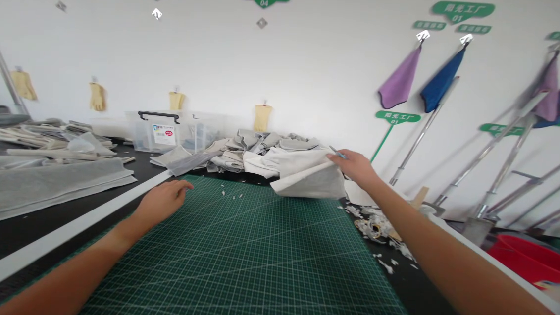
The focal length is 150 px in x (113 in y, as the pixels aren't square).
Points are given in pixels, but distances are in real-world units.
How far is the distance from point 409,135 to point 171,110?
2073 millimetres

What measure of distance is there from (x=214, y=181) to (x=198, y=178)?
0.231 ft

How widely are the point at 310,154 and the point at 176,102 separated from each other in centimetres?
136.1

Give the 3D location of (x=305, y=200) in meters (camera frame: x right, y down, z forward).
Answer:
(0.088, 0.203, 0.584)

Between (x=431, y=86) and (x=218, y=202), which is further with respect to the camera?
(x=431, y=86)

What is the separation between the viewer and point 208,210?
1.459ft

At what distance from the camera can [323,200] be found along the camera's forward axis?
59.9 cm

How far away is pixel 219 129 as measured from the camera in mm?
1093

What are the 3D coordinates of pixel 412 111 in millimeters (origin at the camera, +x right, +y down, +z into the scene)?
(999, -474, 1251)

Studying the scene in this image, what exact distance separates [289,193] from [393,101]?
1229mm

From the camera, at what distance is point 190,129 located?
37.37 inches

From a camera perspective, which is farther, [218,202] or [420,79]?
[420,79]

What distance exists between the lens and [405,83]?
1.082 m

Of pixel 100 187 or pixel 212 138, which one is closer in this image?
pixel 100 187

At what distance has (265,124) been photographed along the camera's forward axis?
1.227 m

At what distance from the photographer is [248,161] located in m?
0.705

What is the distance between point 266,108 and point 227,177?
818 mm

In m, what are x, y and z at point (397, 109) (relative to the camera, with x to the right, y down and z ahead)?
(0.890, -0.489, 1.241)

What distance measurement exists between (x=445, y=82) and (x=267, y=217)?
1.576 metres

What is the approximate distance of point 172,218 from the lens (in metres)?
0.390

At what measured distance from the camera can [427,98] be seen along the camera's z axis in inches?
45.18
